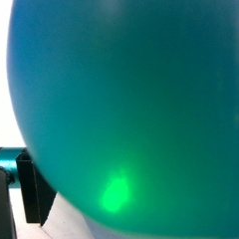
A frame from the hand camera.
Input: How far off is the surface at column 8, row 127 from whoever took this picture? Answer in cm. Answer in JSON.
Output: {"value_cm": 20.5}
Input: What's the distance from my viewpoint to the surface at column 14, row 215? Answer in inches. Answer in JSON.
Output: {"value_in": 6.4}
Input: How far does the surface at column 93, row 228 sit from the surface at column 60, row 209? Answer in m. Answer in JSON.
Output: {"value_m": 0.030}
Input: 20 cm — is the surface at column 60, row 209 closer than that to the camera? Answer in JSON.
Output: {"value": true}
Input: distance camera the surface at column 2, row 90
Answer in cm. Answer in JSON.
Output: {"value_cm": 23.1}
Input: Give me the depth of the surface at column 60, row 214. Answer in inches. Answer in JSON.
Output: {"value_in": 6.5}
